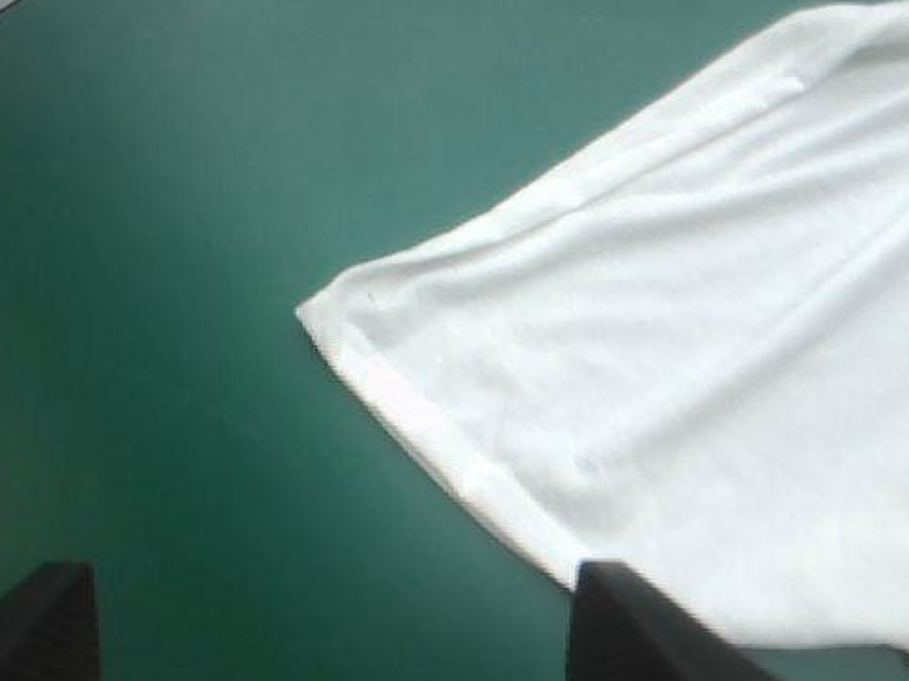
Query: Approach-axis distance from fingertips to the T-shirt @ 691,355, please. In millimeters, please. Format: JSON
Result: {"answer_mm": 263}
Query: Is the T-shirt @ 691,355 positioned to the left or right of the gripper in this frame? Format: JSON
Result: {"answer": "right"}
